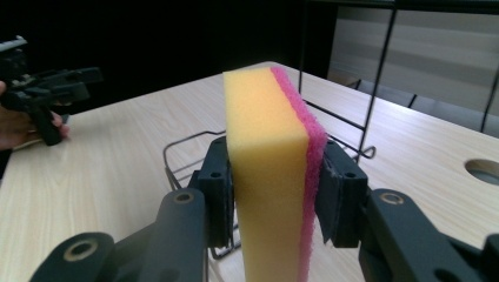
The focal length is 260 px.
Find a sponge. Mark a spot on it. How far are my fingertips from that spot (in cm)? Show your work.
Where the fingertips would meet: pixel (269, 155), depth ~ 11.2 cm
Sponge: pixel (275, 134), depth ~ 7.9 cm
Ahead = object depth - fingertip depth = 7.9 - 11.2 = -3.3 cm
Right of the fingertips ~ 0.0 cm
Down from the fingertips ~ -0.8 cm
Distance = sqrt(ahead**2 + right**2 + down**2) = sqrt((-3.3)**2 + 0.0**2 + (-0.8)**2) = 3.4 cm
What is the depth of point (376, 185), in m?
0.29
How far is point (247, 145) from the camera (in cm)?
7.9
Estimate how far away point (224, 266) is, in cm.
22.9
